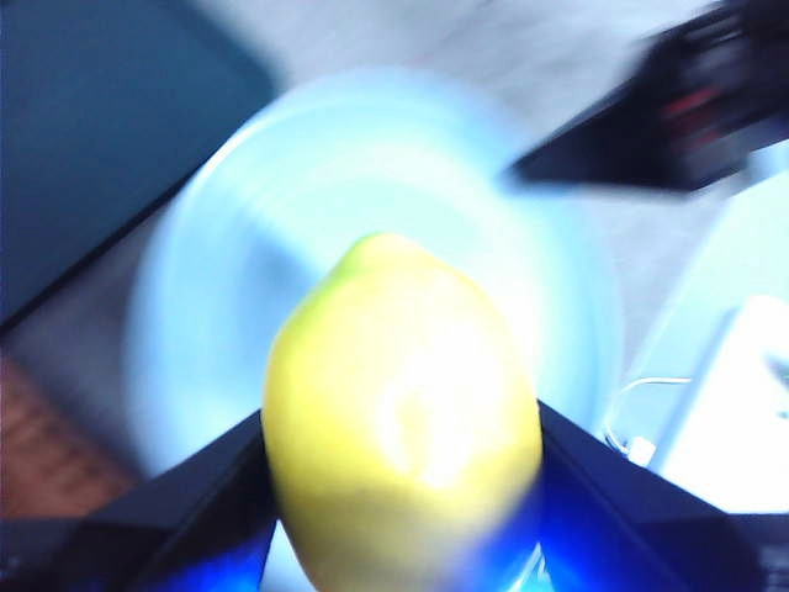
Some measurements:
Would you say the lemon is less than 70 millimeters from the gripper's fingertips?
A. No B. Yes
B. Yes

